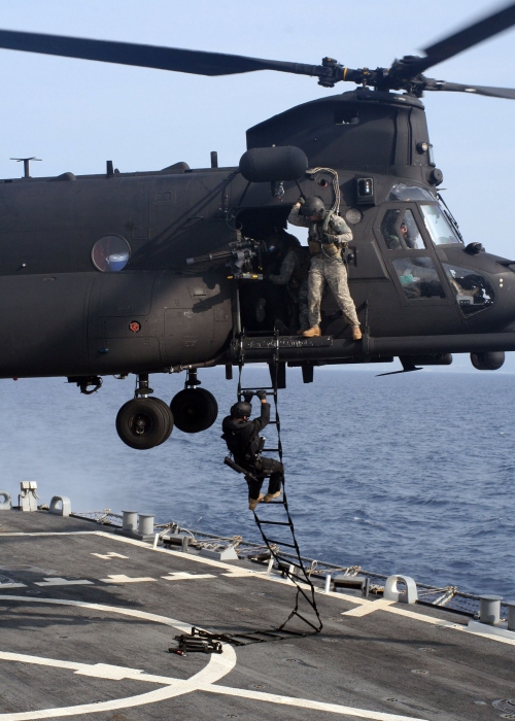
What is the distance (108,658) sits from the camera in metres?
14.6

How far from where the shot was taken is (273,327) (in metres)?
15.0

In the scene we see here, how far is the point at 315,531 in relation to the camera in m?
46.1

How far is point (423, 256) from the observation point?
14.3 m

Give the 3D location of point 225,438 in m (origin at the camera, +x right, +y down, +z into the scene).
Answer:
(-0.51, 1.22, 14.34)

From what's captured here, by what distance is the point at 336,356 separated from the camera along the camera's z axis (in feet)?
47.1

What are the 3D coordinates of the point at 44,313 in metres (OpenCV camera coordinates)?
(-3.42, -0.75, 14.71)

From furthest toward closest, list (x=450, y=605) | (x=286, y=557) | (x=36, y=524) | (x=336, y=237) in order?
(x=36, y=524) > (x=286, y=557) > (x=450, y=605) > (x=336, y=237)

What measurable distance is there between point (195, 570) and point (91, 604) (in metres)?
4.06

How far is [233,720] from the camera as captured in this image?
12133 mm

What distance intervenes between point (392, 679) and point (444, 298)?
5899 millimetres

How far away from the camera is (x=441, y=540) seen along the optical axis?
45.4m

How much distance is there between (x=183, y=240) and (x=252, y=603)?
8.03 metres

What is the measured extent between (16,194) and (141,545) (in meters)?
12.1

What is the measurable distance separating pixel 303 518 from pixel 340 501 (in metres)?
6.67

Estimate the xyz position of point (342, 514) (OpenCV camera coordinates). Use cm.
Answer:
(475, 861, 5112)

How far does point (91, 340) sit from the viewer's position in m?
14.7

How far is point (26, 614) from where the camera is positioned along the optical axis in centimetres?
1747

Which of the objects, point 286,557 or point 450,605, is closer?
point 450,605

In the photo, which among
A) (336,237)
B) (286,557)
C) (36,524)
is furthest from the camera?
(36,524)

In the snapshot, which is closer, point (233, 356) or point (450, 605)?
point (233, 356)

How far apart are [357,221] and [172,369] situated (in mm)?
3843
